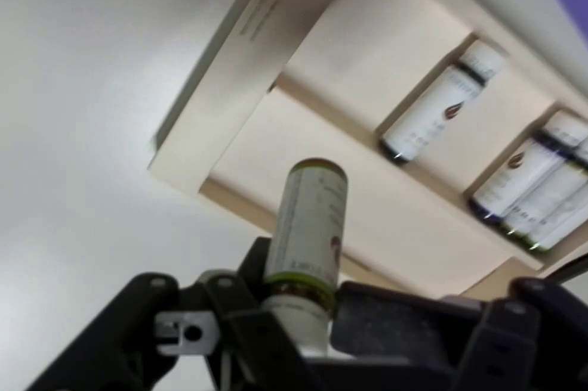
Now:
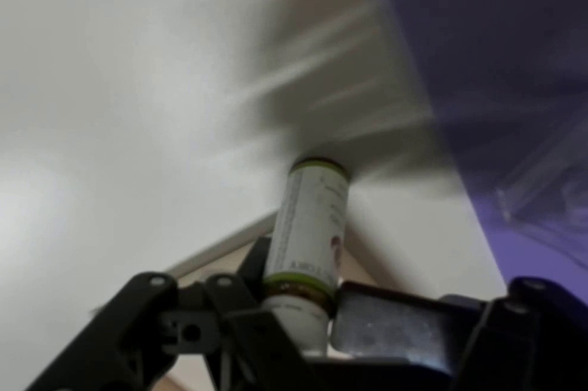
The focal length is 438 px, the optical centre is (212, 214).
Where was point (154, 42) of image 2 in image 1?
out of view
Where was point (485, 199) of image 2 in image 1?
out of view
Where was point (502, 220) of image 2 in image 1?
out of view
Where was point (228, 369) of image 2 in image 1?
on the gripper
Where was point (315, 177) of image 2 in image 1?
moved
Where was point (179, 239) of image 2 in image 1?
out of view
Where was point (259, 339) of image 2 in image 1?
on the gripper
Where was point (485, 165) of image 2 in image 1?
out of view
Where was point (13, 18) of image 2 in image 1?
out of view
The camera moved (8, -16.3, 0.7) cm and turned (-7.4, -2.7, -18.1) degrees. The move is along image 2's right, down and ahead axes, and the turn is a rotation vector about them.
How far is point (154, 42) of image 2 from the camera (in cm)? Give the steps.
Same point in image 1: out of view, so can't triangulate
Estimated depth ≈ 15.9 cm
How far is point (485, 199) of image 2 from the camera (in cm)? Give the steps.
Same point in image 1: out of view, so can't triangulate
Estimated depth ≈ 16.0 cm
